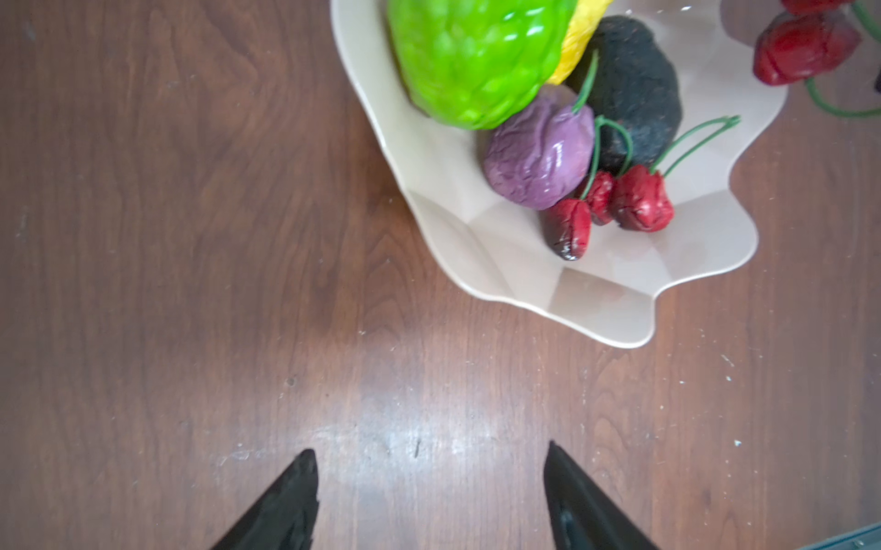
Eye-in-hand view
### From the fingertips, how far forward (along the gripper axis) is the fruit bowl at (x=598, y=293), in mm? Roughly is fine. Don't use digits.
eighty-eight millimetres

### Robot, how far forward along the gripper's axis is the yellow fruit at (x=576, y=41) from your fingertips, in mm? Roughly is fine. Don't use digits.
one hundred thirty-four millimetres

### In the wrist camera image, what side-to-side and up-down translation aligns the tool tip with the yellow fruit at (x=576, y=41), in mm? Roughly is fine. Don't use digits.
right: seventy-six millimetres, up: one hundred twenty-one millimetres

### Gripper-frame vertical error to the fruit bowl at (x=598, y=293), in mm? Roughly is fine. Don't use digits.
up: six millimetres

